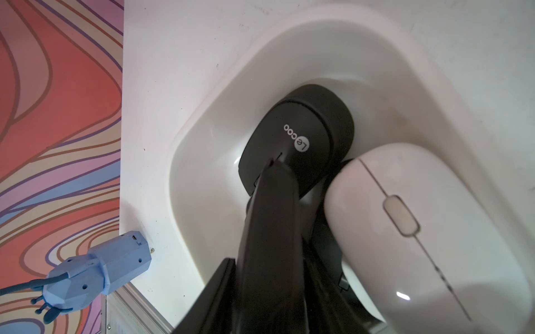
Q1. Before grasping the black mouse at x=298, y=135, what lateral and vertical alignment move is needed?
A1. The offset is 1.9cm to the right and 5.0cm up.

Q2. How far does the black mouse at x=298, y=135 lie from the point of view of this shot?
A2. That's 11.8cm.

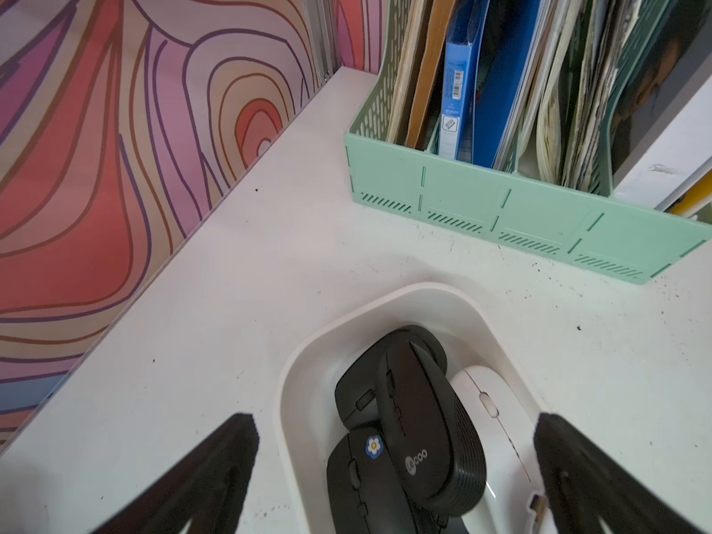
Q3. How far does the mint-green file organiser at x=519, y=217 lie from the point of view of this shot?
A3. That's 29.0cm.

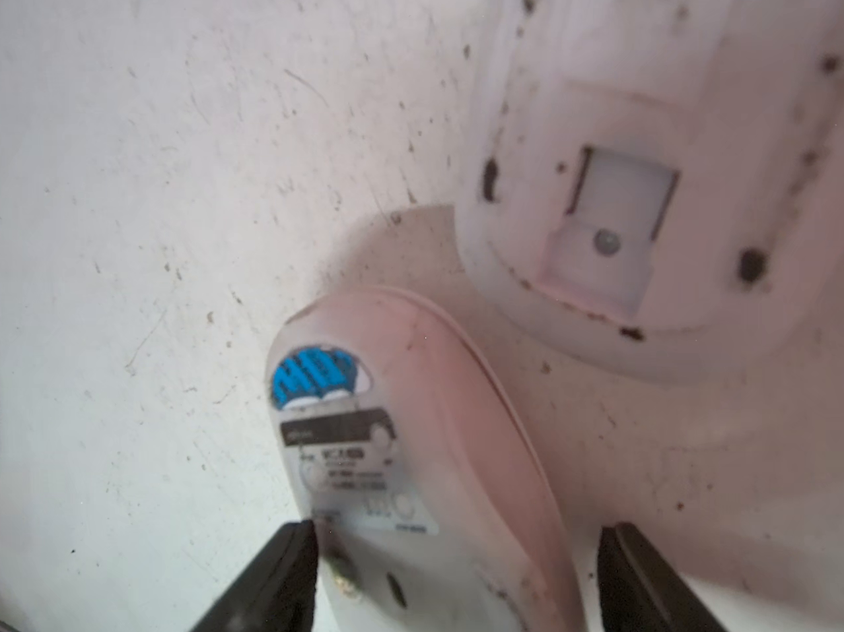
Q4. How far does the blue sticker at x=317, y=375 lie from the point of view of this shot?
A4. That's 8.6cm.

